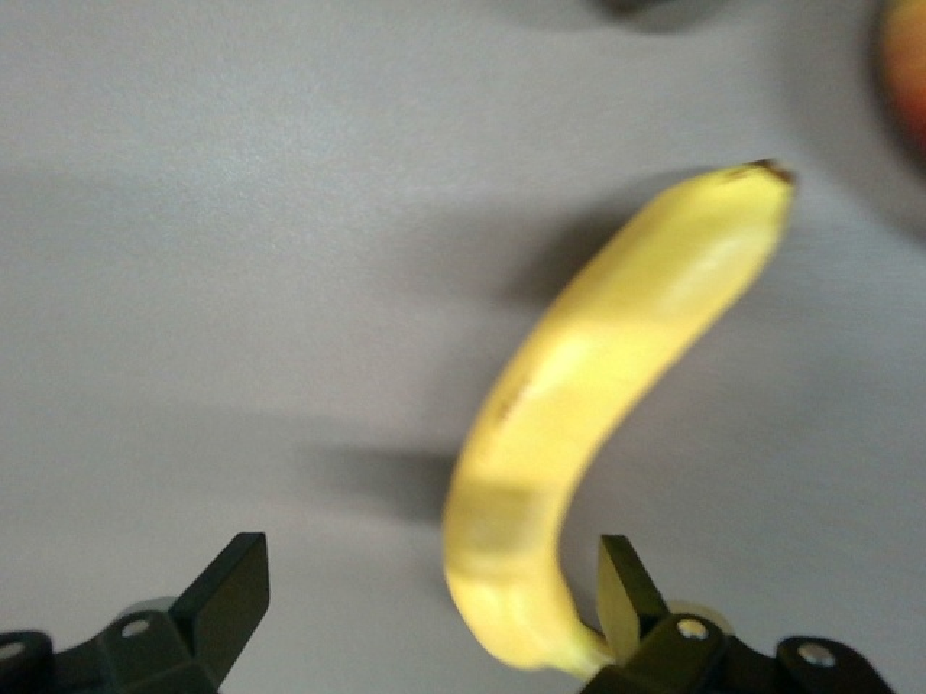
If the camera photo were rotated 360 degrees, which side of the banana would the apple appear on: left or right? right
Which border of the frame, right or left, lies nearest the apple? right
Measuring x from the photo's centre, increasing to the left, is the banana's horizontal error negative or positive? negative
